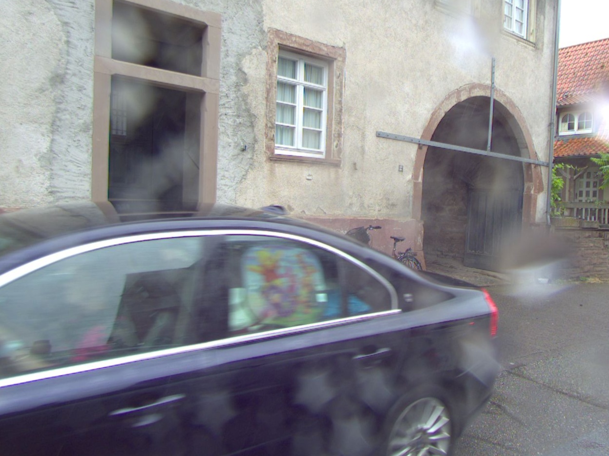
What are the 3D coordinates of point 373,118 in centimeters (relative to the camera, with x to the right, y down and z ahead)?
(112, -172, 776)

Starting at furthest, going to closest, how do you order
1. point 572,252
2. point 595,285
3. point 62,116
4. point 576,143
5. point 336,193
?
point 576,143, point 572,252, point 595,285, point 336,193, point 62,116

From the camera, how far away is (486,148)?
37.7 ft

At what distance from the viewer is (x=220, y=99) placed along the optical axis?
622 cm

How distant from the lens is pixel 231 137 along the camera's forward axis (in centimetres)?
634

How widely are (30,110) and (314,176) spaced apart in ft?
12.0

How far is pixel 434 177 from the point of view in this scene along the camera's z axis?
12950 mm

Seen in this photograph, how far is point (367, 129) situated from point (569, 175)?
14458 mm

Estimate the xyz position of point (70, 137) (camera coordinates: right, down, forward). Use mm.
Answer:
(-2499, -932, 5234)

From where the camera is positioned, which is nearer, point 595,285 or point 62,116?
point 62,116

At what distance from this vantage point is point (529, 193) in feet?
34.8

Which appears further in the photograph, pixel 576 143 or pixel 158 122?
pixel 576 143

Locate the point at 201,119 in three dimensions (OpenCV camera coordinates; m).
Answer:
(-1.30, -1.33, 6.12)

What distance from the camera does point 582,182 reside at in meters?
19.7

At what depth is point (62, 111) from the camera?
5.17 meters

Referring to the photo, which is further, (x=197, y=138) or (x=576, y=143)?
(x=576, y=143)

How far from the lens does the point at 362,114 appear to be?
7.58 meters

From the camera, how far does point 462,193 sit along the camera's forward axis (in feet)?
40.2

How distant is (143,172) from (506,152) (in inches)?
313

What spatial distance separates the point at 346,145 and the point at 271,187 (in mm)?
1529

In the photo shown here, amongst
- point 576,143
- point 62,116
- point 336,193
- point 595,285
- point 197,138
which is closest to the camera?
point 62,116

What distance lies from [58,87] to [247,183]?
7.94ft

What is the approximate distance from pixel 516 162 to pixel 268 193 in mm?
6944
